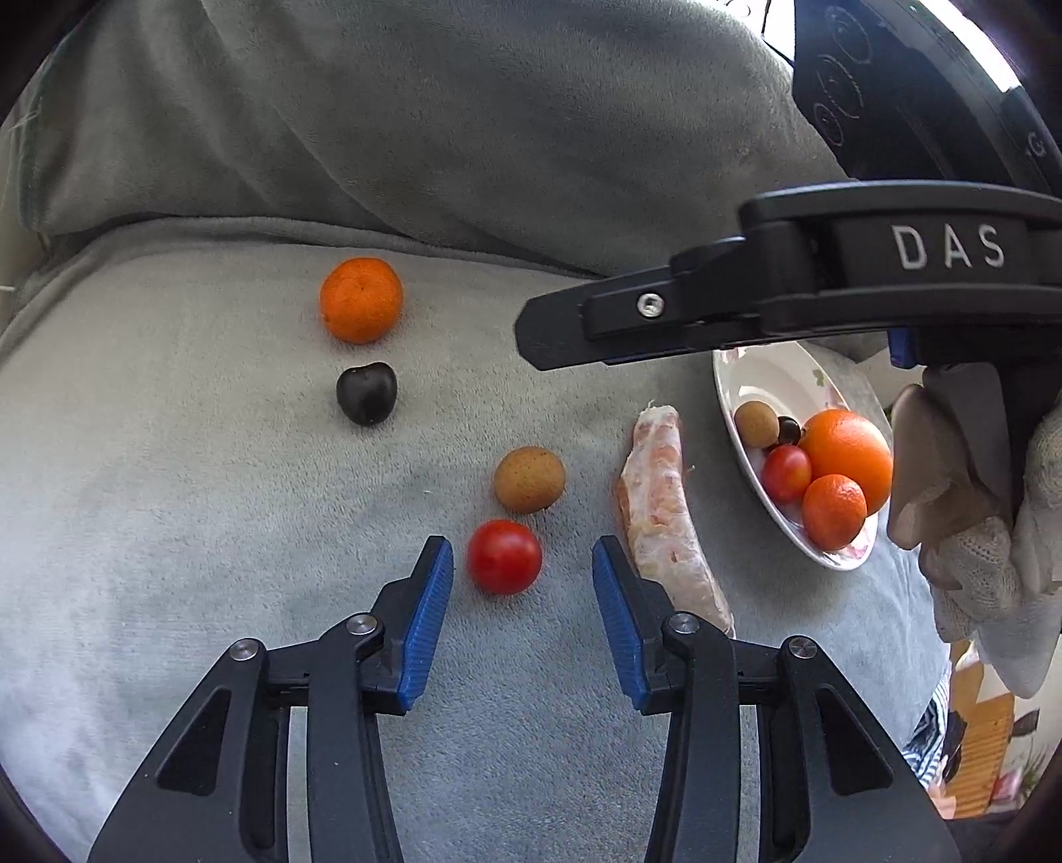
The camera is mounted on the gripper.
How far from the grey sofa backrest near (465, 119) is the floral white plate near (770, 378) in inches?
Answer: ~10.1 in
Let me know the depth of the tangerine near (360, 301). (in inches)
Answer: ~5.9 in
Estimate the true distance between the dark cherry near (367, 393) and the peeled pomelo segment near (664, 511). (in inches)
Answer: ~4.8 in
narrower than 2 in, the brown longan near (530, 480)? Yes or no?
Answer: yes
